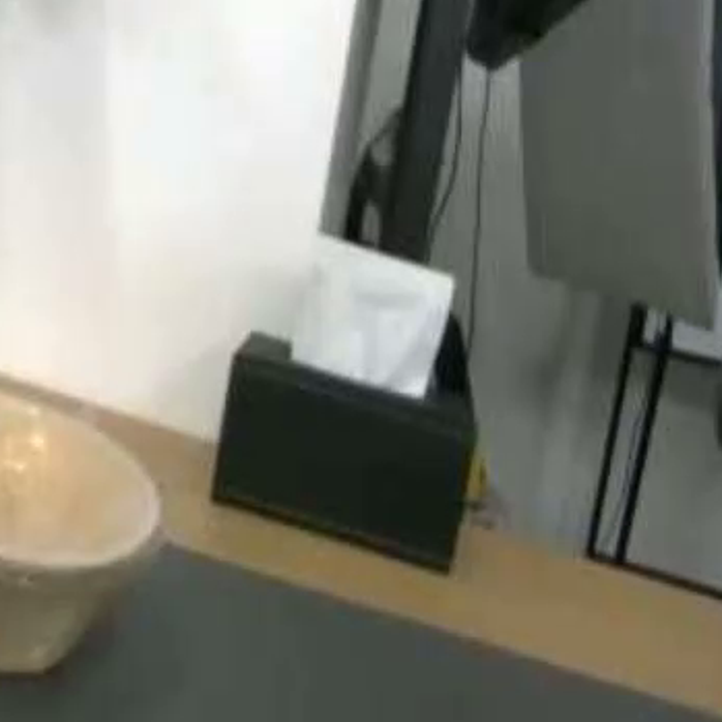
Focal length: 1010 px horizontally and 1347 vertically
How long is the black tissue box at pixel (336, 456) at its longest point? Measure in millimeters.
191 mm
